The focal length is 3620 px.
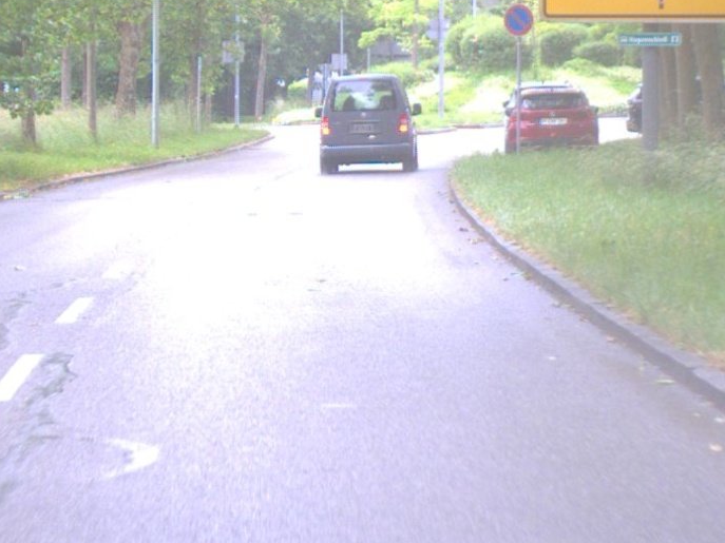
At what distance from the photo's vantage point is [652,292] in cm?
2447

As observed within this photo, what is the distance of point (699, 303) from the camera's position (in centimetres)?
2284

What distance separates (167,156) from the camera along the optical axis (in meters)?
79.1

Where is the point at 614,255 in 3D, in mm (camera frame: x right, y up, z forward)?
(1993, 123, 28635)

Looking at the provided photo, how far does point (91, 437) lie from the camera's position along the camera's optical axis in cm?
1600

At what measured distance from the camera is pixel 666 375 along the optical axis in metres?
19.9

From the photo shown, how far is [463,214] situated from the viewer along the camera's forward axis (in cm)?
4265

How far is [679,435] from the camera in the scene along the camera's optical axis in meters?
16.7

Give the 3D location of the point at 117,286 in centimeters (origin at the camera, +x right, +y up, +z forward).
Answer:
(-192, -12, 2835)

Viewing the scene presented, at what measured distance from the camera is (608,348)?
71.8 ft

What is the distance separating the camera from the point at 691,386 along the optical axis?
63.0 feet

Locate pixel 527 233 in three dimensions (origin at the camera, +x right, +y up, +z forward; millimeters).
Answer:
(1650, 375, 36198)
